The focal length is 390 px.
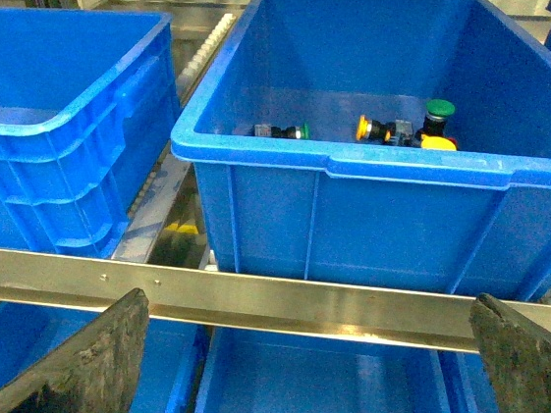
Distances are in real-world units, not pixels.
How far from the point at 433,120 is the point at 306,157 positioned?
13.23 inches

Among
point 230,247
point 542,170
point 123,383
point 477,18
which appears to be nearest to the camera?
point 123,383

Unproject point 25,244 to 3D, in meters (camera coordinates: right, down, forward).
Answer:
(-0.262, 0.040, 0.402)

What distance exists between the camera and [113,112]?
39.4cm

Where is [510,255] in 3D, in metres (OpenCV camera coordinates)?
(0.198, 0.042, 0.331)

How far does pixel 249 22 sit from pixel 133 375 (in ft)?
1.680

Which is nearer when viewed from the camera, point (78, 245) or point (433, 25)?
point (78, 245)

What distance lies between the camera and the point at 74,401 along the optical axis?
0.068m

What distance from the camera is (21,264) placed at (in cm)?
36.4

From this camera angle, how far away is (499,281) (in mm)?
355

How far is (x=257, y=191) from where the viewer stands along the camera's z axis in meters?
0.315

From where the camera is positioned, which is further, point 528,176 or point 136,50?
point 136,50

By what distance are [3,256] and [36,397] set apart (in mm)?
368

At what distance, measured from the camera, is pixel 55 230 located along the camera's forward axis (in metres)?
0.383

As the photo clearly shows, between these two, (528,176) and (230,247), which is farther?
(230,247)

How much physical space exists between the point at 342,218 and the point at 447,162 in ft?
0.302

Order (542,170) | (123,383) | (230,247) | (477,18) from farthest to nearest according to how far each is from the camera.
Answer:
(477,18) → (230,247) → (542,170) → (123,383)

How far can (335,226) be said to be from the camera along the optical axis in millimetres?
329

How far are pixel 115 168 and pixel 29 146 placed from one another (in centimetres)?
10.3

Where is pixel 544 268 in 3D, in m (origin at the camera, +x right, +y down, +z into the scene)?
(0.224, 0.052, 0.326)

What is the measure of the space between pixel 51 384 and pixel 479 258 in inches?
13.62

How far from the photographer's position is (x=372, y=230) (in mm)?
327

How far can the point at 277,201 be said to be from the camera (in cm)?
32.0
